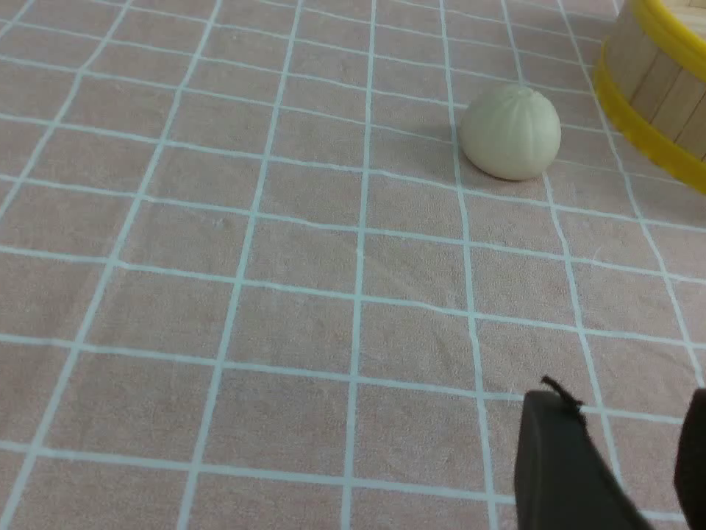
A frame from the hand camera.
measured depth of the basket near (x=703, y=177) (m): 0.36
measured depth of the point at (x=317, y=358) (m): 0.25
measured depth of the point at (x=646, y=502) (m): 0.23
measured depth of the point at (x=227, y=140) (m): 0.32
